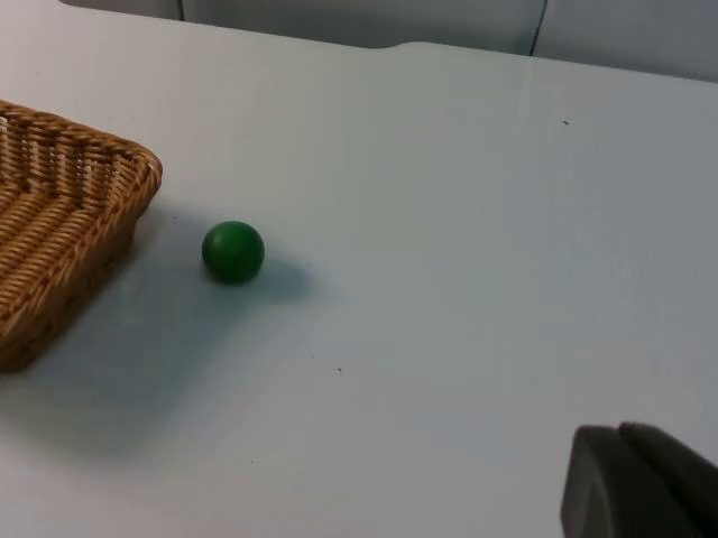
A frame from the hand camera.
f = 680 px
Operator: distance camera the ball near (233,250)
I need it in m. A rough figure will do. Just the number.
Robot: 0.48
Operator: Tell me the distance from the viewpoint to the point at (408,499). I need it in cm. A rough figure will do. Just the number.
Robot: 40
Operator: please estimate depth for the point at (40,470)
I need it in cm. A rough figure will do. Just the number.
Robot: 40
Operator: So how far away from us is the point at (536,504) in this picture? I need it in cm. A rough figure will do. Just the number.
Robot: 41
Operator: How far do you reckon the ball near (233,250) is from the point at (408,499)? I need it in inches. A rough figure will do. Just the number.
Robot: 8
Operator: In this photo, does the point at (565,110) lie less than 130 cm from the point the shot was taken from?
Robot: yes
